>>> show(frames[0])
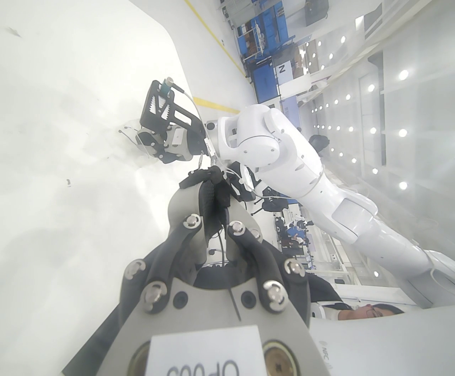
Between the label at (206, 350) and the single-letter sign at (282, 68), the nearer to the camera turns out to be the label.
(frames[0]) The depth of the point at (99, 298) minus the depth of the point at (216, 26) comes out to -319.0 centimetres.
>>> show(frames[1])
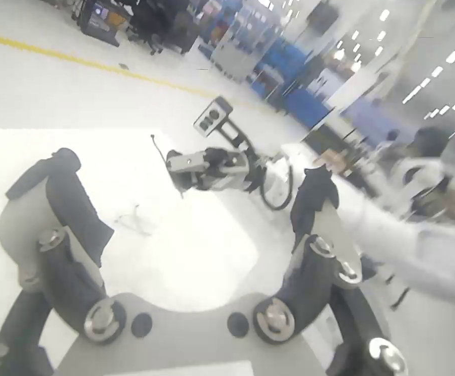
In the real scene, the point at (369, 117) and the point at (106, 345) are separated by 708.5 centimetres, point to point.
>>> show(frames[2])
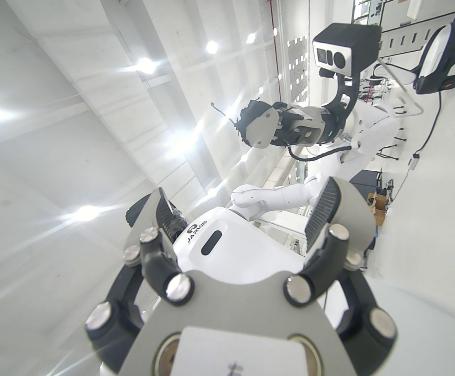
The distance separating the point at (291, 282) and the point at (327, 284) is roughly 1.7 centimetres.
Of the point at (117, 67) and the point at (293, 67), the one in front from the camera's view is the point at (117, 67).
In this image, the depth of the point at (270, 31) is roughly 522.2 centimetres.
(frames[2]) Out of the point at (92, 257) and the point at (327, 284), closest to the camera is the point at (327, 284).
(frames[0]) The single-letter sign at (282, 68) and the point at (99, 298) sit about 647.6 centimetres from each other.
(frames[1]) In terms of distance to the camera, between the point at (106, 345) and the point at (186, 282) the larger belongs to the point at (186, 282).
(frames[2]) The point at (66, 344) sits 235.8 centimetres from the camera.
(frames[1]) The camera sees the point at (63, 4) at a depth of 226.6 centimetres.
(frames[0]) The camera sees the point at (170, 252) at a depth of 7.8 centimetres.
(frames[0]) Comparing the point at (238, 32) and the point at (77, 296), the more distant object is the point at (238, 32).
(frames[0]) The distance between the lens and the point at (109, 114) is 31.5 centimetres.
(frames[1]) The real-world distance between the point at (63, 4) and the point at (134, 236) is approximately 344.0 centimetres.
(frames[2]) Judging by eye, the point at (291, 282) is 6.1 centimetres from the camera.
